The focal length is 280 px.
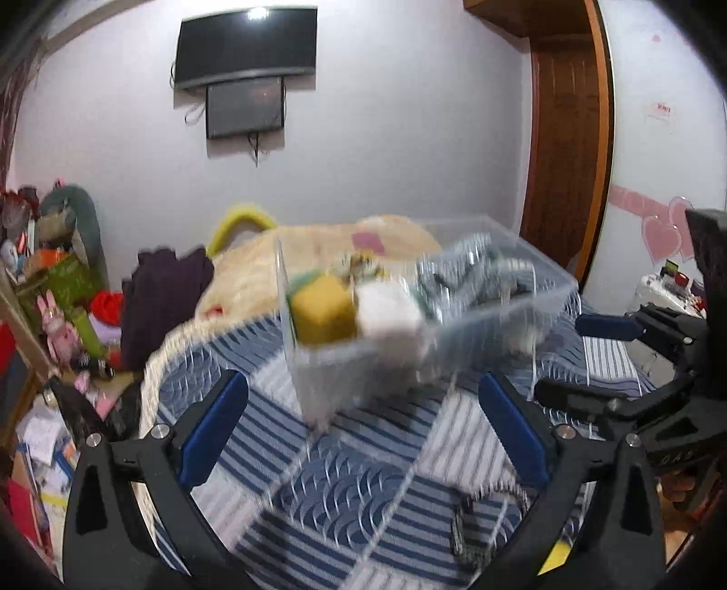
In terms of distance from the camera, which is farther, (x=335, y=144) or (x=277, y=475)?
(x=335, y=144)

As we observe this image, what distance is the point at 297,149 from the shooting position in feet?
4.320

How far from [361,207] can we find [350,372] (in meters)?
1.560

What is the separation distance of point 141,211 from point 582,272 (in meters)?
2.314

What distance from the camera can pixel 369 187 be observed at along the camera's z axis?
157.7cm

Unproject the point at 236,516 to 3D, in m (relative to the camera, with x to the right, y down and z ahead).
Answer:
(-0.082, 0.144, 0.122)

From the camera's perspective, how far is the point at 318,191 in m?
1.475

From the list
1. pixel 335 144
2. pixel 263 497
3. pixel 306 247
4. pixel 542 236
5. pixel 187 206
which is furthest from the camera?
pixel 542 236

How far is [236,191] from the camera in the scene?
129.5 centimetres

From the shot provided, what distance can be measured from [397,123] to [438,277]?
157.5 centimetres

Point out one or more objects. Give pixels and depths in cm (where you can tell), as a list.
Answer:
- beige plush (272, 268)
- white soft block (390, 312): 16.8 cm
- blue striped bedspread (355, 481): 15.5 cm
- clear plastic bin (500, 312)
- TV (247, 46)
- yellow sponge block (322, 312): 16.2 cm

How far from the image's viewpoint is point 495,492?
14.2 centimetres

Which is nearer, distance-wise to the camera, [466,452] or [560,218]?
[466,452]

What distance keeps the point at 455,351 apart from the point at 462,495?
0.349 feet

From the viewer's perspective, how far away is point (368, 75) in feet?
3.992

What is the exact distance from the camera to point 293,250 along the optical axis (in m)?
0.726

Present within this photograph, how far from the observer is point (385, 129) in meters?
1.425

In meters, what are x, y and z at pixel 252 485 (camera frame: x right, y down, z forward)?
(-0.074, 0.129, 0.144)
